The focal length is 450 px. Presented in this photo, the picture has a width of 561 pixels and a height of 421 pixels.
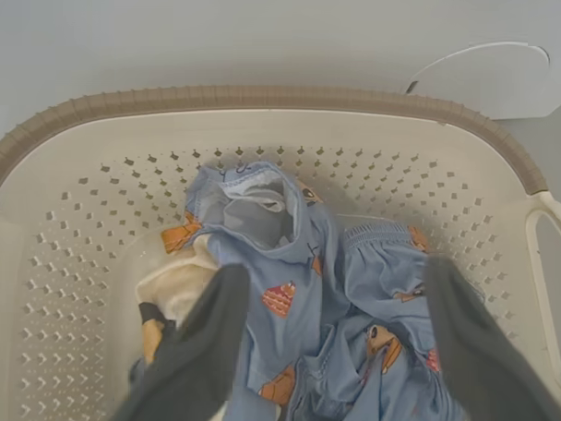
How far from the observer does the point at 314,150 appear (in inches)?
11.03

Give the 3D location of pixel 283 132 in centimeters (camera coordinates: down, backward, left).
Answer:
(-4.4, -26.4, -0.3)

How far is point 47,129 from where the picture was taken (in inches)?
9.29

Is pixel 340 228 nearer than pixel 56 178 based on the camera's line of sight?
No

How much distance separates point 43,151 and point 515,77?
0.979ft

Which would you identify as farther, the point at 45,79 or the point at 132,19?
the point at 45,79

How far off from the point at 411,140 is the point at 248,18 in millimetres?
113

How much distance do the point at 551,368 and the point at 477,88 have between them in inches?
7.97

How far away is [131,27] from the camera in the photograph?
237mm

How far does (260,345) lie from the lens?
25.2 centimetres

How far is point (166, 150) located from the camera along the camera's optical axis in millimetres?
272

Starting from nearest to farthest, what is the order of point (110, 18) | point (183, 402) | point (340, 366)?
point (183, 402)
point (110, 18)
point (340, 366)

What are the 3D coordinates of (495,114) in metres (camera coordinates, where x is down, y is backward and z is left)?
(-0.083, -0.368, -0.184)

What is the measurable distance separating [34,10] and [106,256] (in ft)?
0.474

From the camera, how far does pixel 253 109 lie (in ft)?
0.812

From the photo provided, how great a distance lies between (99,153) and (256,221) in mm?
91

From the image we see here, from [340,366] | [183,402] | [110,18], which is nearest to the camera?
[183,402]

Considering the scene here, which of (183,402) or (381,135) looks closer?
(183,402)

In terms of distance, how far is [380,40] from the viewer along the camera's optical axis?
0.850ft

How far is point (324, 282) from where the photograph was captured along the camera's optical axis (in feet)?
0.955

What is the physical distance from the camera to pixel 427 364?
267 millimetres

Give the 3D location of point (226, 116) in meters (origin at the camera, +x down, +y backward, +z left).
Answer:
(-0.050, -0.251, 0.027)

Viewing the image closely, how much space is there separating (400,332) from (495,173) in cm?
11.5
